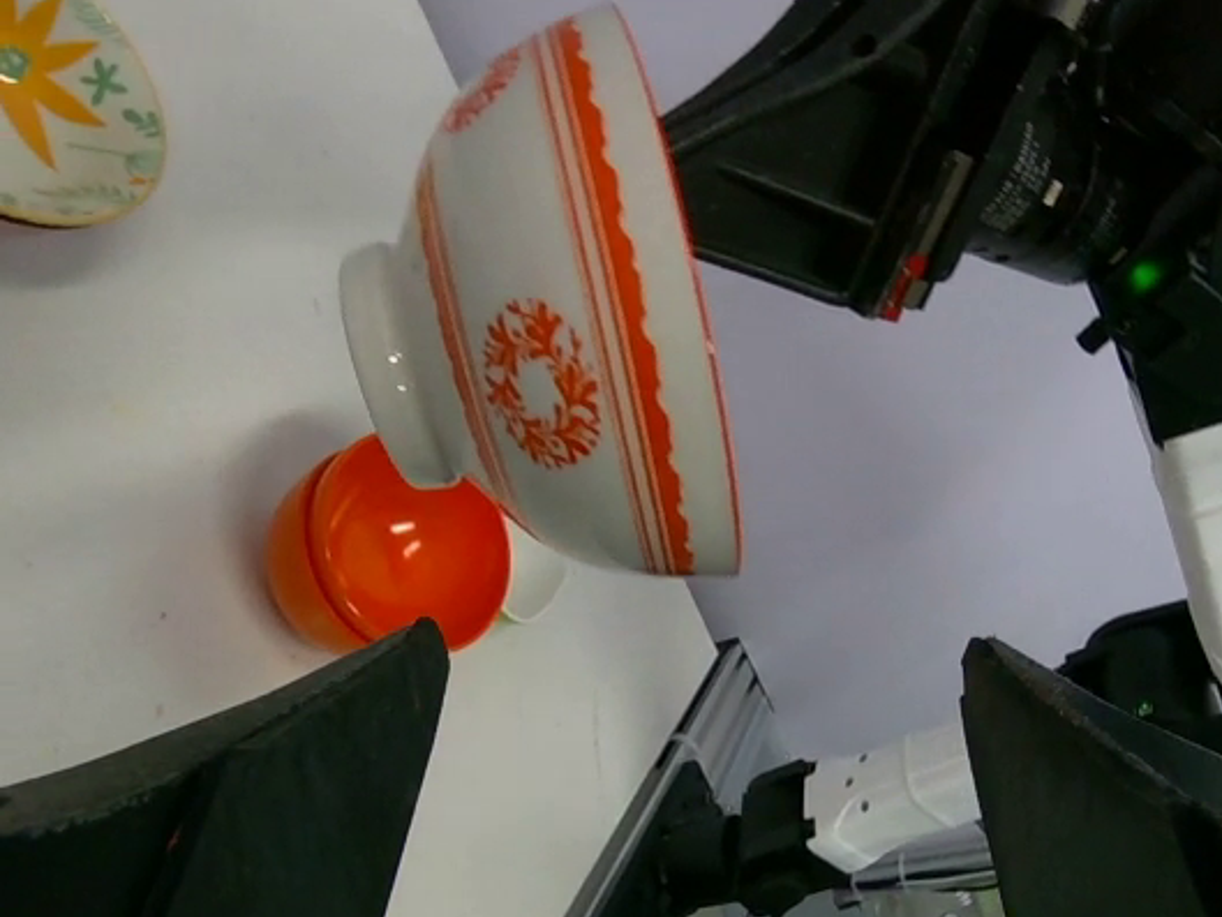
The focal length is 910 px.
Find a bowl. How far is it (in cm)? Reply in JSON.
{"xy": [532, 343], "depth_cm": 13.9}
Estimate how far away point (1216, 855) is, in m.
0.07
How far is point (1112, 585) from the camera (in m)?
0.80
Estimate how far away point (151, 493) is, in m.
0.41
